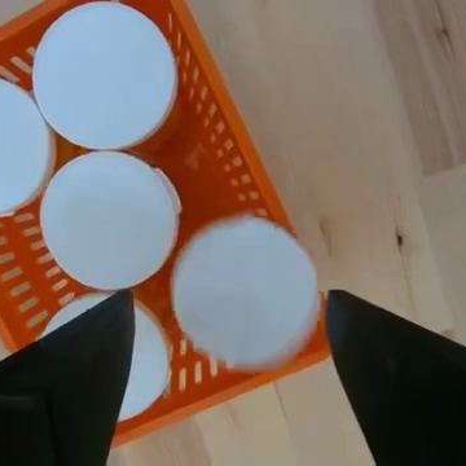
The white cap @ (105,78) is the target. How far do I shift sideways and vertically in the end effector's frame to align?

Left by 38 mm, up by 58 mm

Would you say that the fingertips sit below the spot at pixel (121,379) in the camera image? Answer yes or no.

No

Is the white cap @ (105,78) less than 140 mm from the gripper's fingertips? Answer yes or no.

Yes

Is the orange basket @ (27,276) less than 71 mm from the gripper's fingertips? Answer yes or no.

No

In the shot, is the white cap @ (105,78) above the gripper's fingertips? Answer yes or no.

Yes

